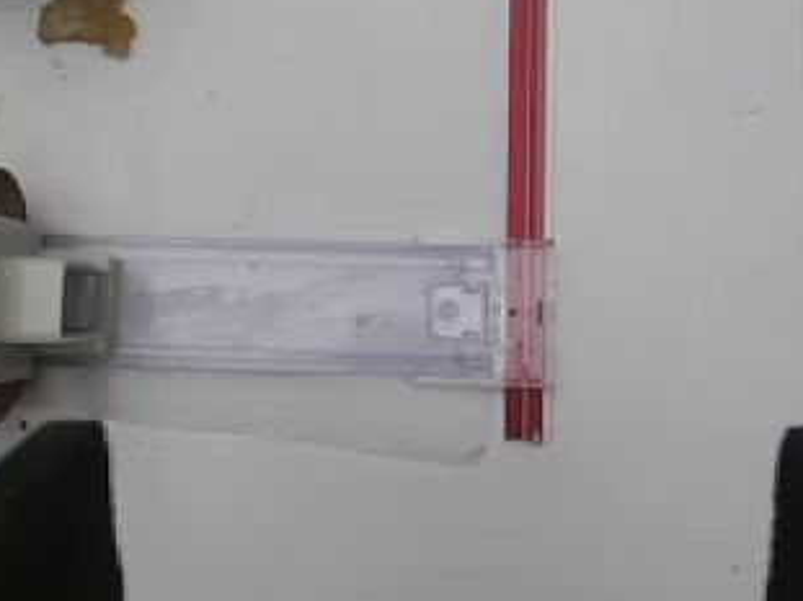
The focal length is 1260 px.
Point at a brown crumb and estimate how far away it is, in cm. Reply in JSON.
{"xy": [89, 14], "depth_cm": 34.1}
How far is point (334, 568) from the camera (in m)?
0.32
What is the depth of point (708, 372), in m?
0.33
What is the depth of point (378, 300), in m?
0.33
